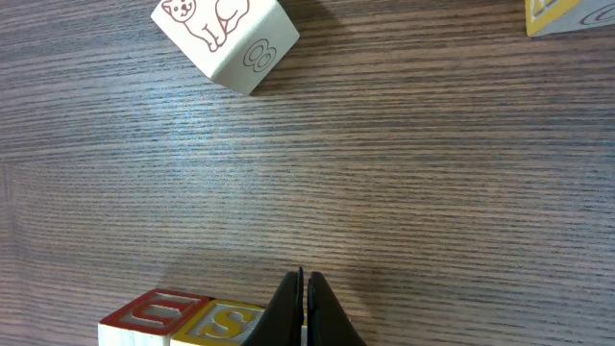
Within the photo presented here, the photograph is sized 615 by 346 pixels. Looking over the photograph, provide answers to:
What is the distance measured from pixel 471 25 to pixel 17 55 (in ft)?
0.659

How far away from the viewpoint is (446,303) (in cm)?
11.3

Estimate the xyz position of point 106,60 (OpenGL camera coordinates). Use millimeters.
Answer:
(-89, 50, -139)

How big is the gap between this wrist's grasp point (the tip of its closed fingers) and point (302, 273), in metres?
0.025

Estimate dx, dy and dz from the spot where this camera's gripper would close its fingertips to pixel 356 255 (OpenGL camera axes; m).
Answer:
(0.020, 0.003, -0.025)

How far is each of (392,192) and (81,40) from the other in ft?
0.501

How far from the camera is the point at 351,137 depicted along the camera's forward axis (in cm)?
11.6

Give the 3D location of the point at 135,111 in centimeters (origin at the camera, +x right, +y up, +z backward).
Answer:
(-7.5, 2.7, -13.7)

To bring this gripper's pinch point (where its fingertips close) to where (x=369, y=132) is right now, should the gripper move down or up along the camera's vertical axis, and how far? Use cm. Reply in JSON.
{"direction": "up", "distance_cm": 4.9}

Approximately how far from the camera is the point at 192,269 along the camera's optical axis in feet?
0.448

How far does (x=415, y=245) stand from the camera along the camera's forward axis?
4.49 inches

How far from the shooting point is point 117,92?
13.9 centimetres

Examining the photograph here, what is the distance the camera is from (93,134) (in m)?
0.143

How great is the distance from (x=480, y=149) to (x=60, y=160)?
18.4 centimetres

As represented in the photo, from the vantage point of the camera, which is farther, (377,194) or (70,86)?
(70,86)

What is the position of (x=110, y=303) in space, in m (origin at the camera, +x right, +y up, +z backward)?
(-0.094, -0.063, -0.149)

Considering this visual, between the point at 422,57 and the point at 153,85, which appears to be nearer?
the point at 422,57

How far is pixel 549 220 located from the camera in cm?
10.3

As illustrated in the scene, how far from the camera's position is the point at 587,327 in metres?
0.103

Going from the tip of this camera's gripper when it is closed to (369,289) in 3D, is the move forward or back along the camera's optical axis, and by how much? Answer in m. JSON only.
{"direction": "forward", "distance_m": 0.024}

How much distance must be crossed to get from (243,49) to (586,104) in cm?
10.9

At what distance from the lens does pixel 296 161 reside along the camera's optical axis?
0.400ft

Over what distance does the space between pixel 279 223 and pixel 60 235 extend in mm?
115

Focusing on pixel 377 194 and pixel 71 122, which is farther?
pixel 71 122
